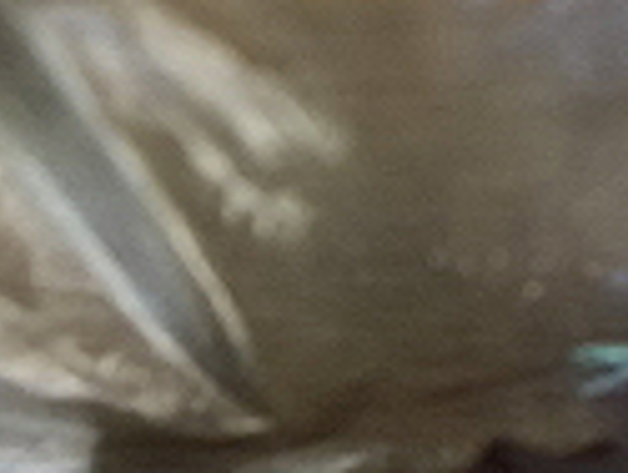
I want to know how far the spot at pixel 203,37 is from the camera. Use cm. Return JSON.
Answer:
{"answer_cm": 8.5}
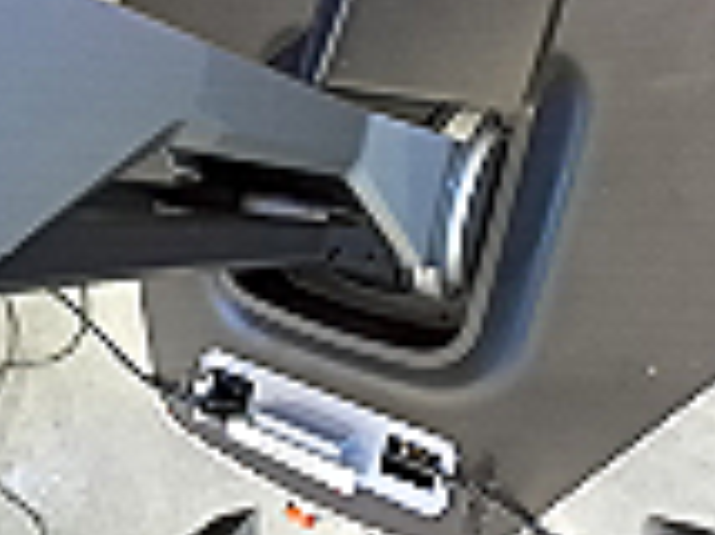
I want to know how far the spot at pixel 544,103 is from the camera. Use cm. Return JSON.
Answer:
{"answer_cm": 36.4}
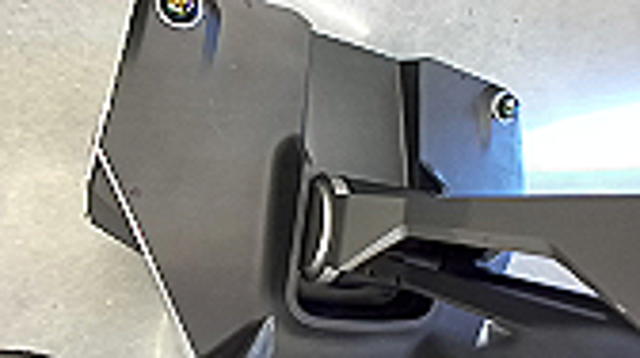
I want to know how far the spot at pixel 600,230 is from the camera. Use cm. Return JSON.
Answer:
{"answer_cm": 18.2}
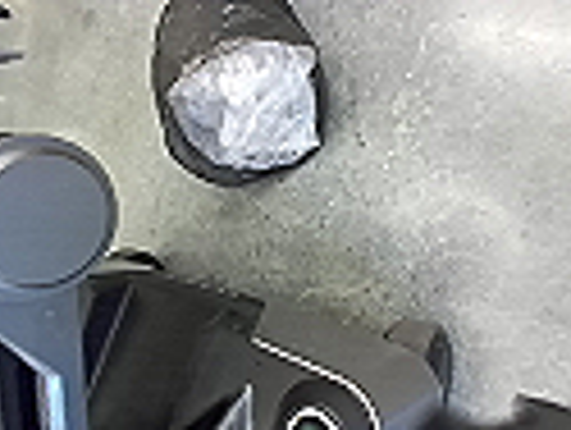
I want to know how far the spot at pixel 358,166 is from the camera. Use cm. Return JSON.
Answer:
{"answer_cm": 66.0}
